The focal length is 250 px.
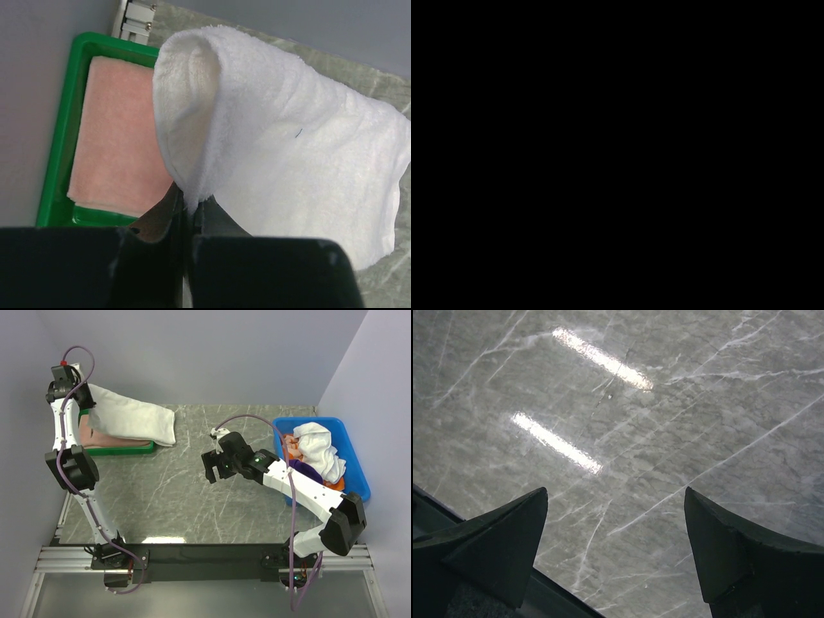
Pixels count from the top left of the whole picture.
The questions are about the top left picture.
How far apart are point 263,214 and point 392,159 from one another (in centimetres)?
17.4

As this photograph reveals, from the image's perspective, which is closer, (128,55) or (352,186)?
(352,186)

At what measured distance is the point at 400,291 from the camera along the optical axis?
393mm

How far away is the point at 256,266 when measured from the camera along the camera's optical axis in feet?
0.102

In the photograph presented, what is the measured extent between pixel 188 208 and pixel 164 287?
0.040 m

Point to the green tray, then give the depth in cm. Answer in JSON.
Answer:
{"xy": [56, 160], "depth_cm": 27.3}

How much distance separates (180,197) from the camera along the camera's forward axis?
4.43 inches

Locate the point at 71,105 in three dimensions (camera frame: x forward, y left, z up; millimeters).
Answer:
(276, 147, 56)

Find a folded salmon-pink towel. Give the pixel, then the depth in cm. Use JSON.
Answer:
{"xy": [119, 135], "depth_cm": 30.9}

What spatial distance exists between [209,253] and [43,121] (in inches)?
10.68

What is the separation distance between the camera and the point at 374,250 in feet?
0.922

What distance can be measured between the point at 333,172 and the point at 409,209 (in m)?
0.248

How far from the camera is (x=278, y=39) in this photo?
1.177 feet

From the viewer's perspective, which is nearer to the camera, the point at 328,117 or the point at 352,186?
the point at 328,117

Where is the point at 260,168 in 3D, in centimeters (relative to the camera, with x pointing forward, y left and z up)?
(20.4, -4.5, -1.0)

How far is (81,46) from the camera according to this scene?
26.9 centimetres

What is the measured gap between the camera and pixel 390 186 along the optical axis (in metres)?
0.288

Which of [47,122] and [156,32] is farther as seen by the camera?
[156,32]

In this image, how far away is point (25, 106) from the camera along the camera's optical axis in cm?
21.3
